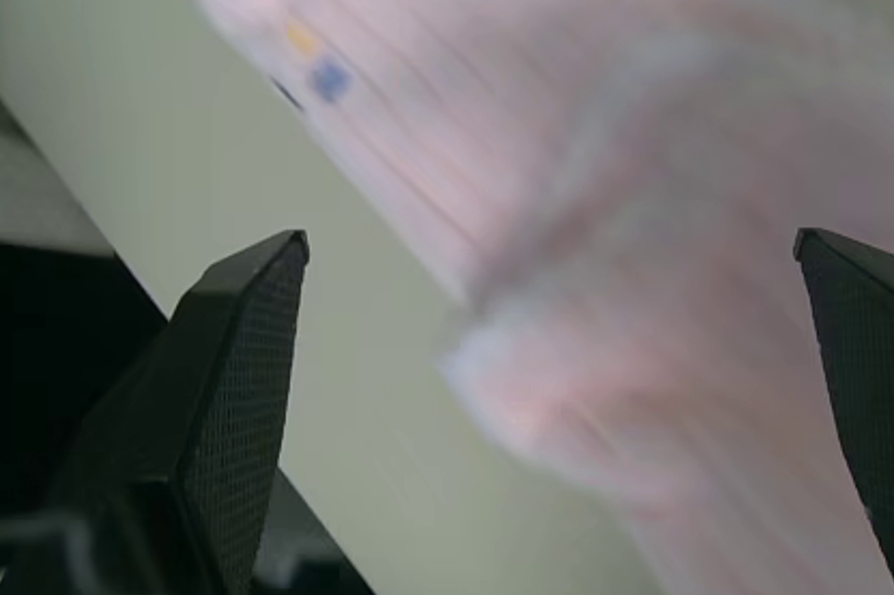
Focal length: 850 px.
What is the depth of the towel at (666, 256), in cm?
22.7
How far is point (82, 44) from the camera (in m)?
0.396
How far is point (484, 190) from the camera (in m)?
0.251
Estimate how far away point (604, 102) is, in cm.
22.6
